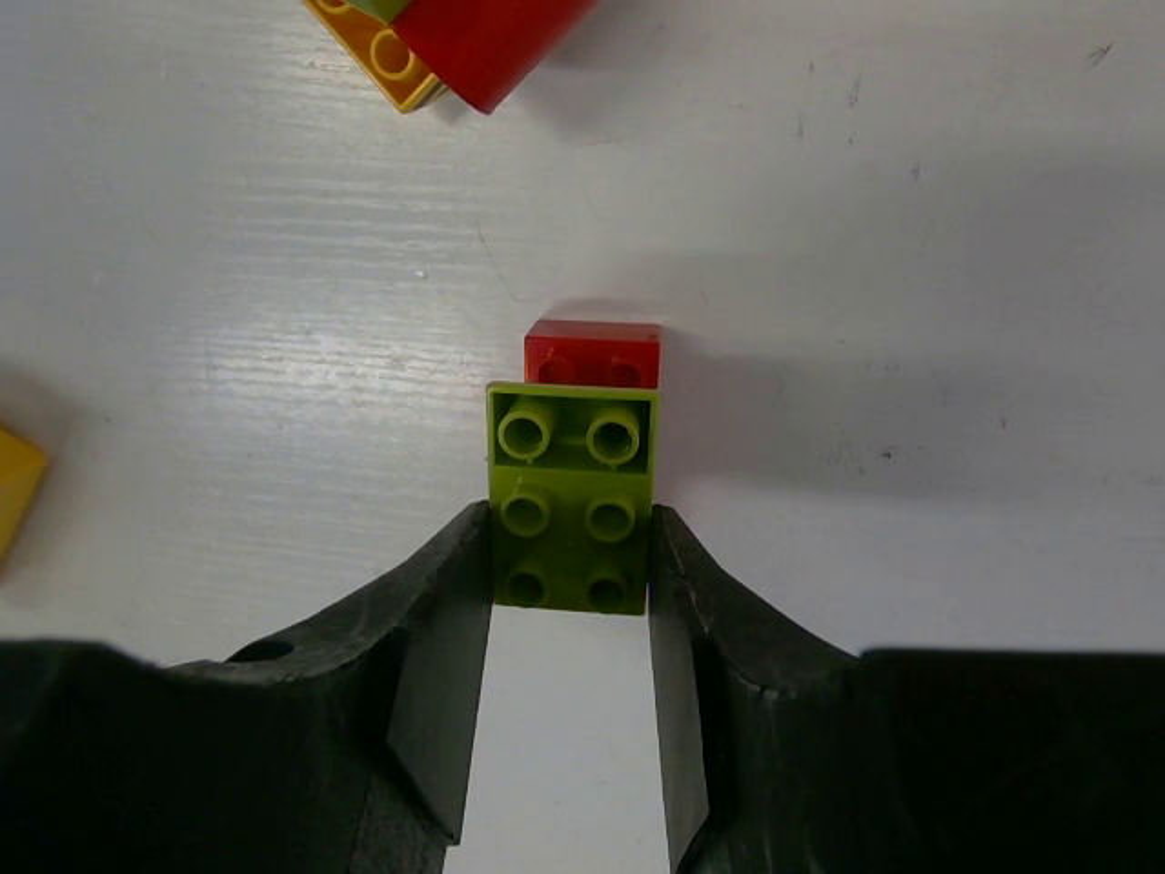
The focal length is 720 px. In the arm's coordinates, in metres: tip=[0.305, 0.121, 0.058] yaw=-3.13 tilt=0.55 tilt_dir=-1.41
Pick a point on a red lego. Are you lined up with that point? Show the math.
Red lego: at (568, 354)
Going straight down, the gripper lands at: (571, 522)
Gap right in the picture ≈ -0.003 m
Gap up in the picture ≈ 0.031 m
Picture right, in the arm's axes = (cos(yaw), sin(yaw)) = (cos(-3.13), sin(-3.13)) = (-1.000, -0.012)
Picture up, in the arm's axes = (-sin(yaw), cos(yaw)) = (0.012, -1.000)
Move = gap right × picture right + gap up × picture up = -0.003 × (-1.000, -0.012) + 0.031 × (0.012, -1.000) = (0.003, -0.031) m
Target = tip + move = (0.305, 0.121) + (0.003, -0.031) = (0.308, 0.090) m
Distance to move = √(0.003² + (-0.031)²) = 0.031 m
Lined up (within 0.02 m)? 0.031 ≥ 0.02, so no
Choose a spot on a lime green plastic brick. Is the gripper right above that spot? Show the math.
Lime green plastic brick: at (572, 447)
Going straight down, the gripper lands at: (571, 522)
Gap right in the picture ≈ 0.000 m
Gap up in the picture ≈ 0.016 m
Picture right, in the arm's axes = (cos(yaw), sin(yaw)) = (cos(-3.13), sin(-3.13)) = (-1.000, -0.012)
Picture up, in the arm's axes = (-sin(yaw), cos(yaw)) = (0.012, -1.000)
Move = gap right × picture right + gap up × picture up = 0.000 × (-1.000, -0.012) + 0.016 × (0.012, -1.000) = (0.000, -0.016) m
Target = tip + move = (0.305, 0.121) + (0.000, -0.016) = (0.305, 0.105) m
Distance to move = √(0.000² + (-0.016)²) = 0.016 m
Lined up (within 0.02 m)? 0.016 < 0.02, so yes
